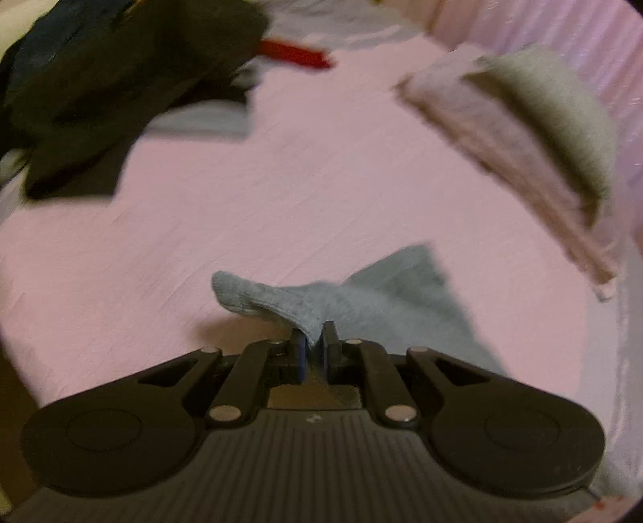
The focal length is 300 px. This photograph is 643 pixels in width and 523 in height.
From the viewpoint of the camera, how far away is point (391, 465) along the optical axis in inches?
1.85

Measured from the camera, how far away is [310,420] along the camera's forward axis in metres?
0.06

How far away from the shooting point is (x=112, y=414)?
2.06 inches

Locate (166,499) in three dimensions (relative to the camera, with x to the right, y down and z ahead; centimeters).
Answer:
(-2.6, 4.0, 3.4)

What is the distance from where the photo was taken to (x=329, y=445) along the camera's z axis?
0.177 ft

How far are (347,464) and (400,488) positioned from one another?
12 millimetres

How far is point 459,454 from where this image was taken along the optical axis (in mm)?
46

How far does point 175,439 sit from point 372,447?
41mm

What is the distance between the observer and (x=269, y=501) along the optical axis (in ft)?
0.13

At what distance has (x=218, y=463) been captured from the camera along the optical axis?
46mm

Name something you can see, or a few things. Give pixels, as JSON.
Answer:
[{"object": "pink bed sheet", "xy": [281, 193]}, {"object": "grey pants", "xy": [373, 302]}]

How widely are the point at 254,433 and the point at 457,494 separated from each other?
0.142 ft

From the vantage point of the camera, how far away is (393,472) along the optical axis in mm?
45

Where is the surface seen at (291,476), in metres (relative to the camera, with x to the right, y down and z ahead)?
(-0.005, 0.038, 0.045)
